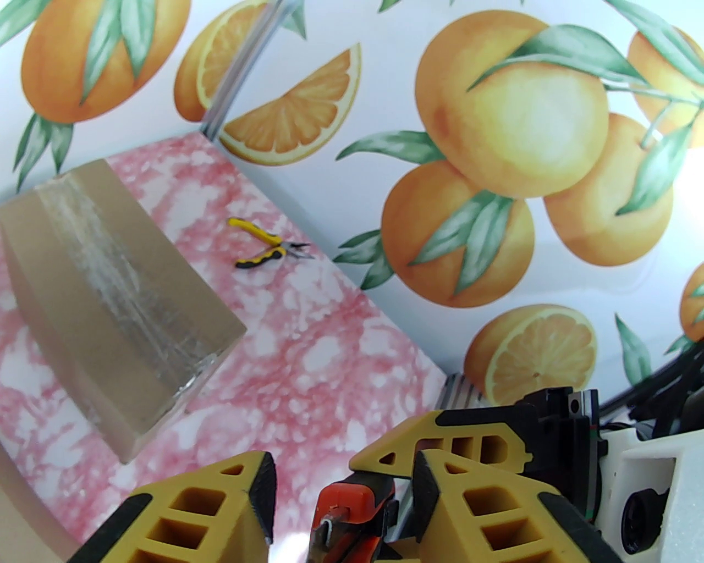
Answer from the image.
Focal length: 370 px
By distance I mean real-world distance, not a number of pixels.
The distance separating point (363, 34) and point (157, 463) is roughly 26.3 inches.
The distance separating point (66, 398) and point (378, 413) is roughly 17.1 inches.
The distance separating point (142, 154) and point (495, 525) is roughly 26.8 inches.
